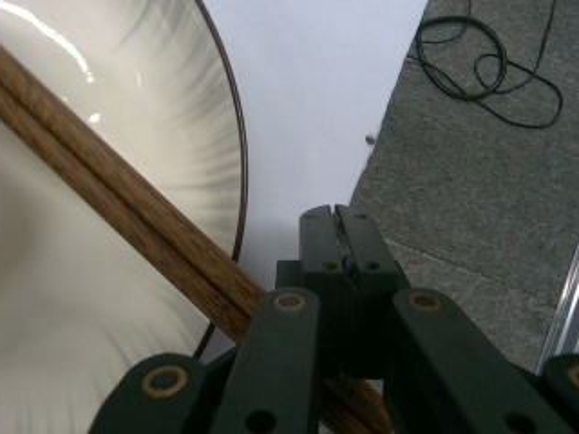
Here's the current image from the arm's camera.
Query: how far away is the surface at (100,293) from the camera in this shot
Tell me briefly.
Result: Roughly 0.117 m.
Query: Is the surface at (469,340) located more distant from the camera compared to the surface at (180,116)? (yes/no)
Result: no
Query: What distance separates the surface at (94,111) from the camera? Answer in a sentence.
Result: That's 0.118 m.
